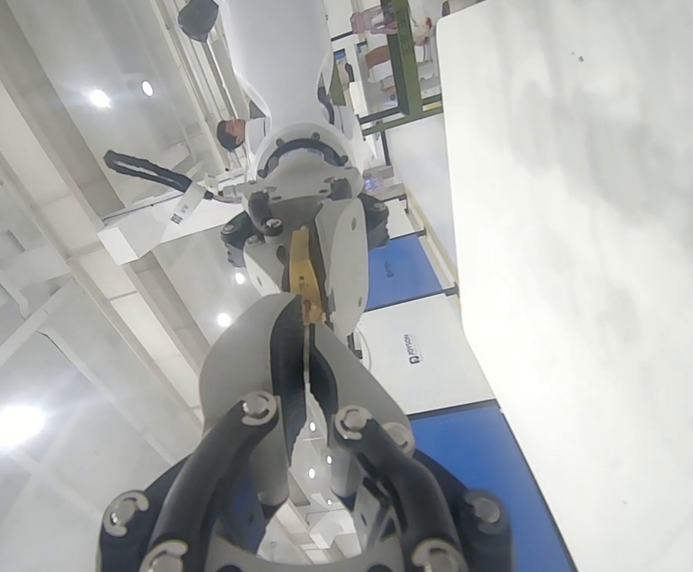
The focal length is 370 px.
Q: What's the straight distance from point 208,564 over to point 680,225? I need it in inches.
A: About 10.7 inches.
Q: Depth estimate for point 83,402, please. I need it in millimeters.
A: About 3230 millimeters.
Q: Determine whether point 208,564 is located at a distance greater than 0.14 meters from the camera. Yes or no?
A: No.
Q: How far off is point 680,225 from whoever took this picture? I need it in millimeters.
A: About 209 millimeters.
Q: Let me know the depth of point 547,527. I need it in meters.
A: About 1.816 meters.
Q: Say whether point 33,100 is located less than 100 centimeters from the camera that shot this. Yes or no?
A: No.
